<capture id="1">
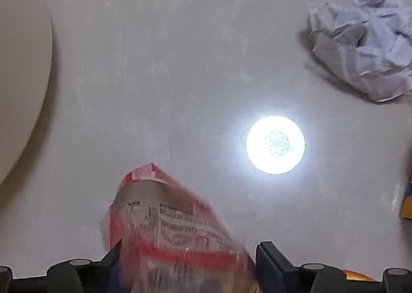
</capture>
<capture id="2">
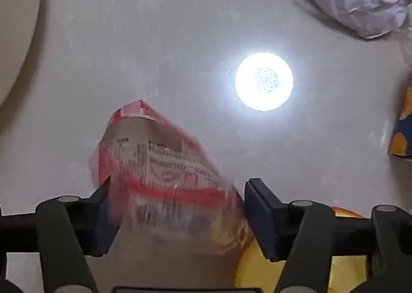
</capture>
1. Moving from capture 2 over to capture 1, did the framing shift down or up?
Up
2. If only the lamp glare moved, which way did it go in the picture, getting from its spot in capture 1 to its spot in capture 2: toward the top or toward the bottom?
Toward the top
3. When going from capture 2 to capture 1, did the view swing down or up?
Up
